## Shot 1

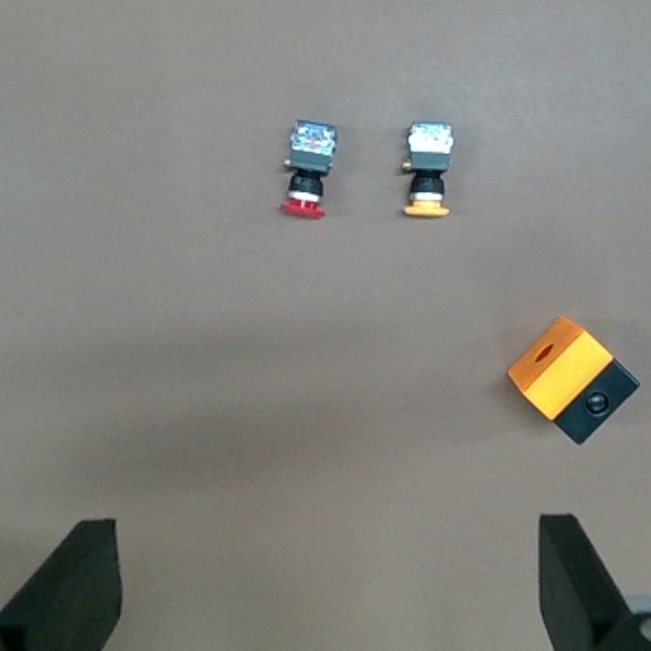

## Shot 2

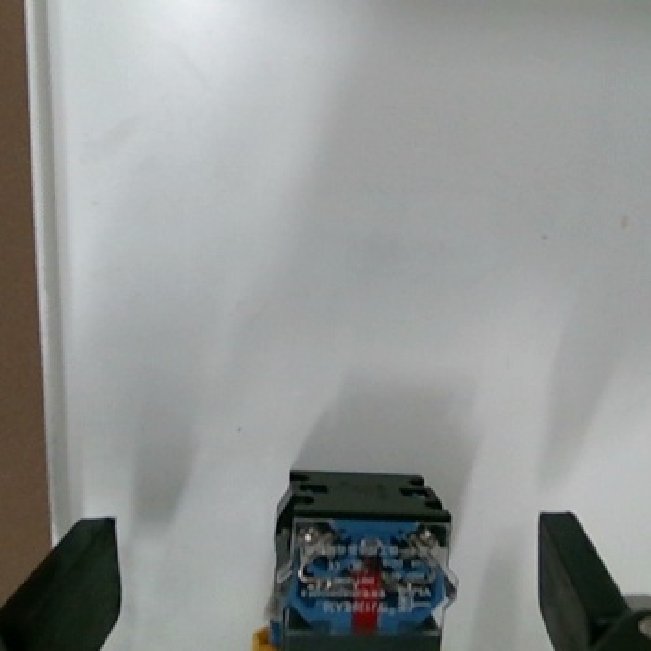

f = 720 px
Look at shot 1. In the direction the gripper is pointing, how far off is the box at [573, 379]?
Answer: Looks like 398 millimetres.
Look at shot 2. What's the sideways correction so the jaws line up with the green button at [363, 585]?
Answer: 8 millimetres to the right or so.
